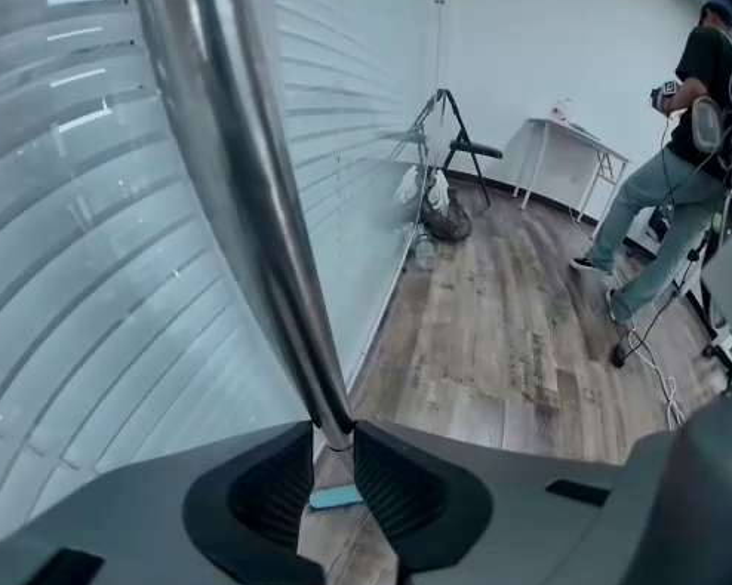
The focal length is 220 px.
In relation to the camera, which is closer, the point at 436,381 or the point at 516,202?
the point at 436,381

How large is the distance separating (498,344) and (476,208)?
1.206 m

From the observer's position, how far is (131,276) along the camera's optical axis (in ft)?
0.204

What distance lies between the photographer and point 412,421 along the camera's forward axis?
0.484m

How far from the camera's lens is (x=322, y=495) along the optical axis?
0.331 metres

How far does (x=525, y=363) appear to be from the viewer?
24.59 inches

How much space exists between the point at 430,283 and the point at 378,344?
14.10 inches

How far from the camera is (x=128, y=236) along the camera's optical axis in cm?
5.8

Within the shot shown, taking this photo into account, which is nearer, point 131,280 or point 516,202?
point 131,280

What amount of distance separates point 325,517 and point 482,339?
25.54 inches

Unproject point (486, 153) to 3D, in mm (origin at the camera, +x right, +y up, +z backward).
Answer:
(877, 996, -1422)

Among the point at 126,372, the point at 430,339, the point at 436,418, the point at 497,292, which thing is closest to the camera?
the point at 126,372

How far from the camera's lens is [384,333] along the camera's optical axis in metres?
0.672

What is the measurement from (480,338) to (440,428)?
0.333m

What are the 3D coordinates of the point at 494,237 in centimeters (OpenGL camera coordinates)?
(73.1, 31.8, -121.3)

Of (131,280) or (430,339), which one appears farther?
(430,339)

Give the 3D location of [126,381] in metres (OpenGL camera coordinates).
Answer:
(-0.107, -0.038, -0.062)

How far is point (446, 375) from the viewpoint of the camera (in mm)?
583

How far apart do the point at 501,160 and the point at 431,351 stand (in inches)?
82.02

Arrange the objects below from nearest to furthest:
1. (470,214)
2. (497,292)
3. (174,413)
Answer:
(174,413), (497,292), (470,214)

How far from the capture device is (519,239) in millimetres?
1244

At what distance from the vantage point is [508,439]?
0.457 metres

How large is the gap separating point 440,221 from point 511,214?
36.54 inches
